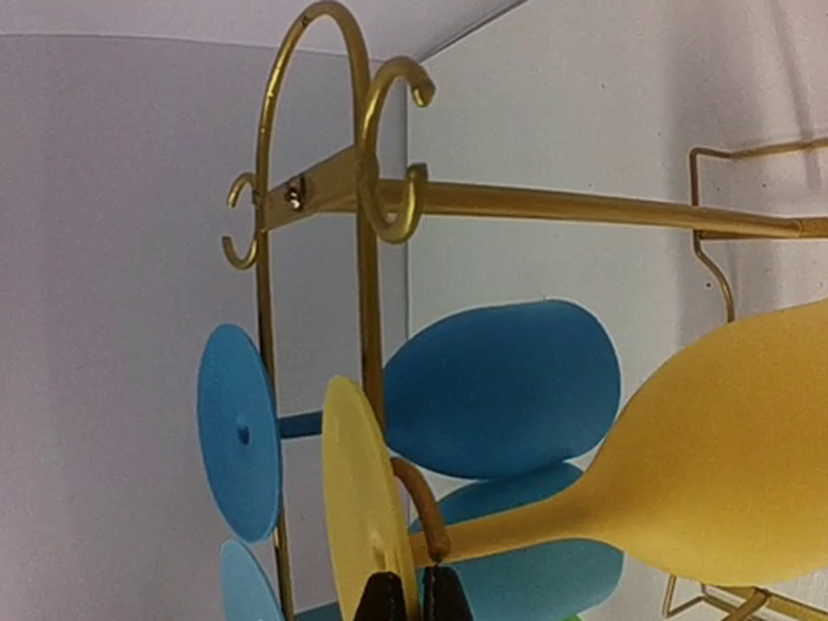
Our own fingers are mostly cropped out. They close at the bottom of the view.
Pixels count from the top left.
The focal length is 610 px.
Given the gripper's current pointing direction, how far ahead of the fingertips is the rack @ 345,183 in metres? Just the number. 0.071
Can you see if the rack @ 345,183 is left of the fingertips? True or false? True.
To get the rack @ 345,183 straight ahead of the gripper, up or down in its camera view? up
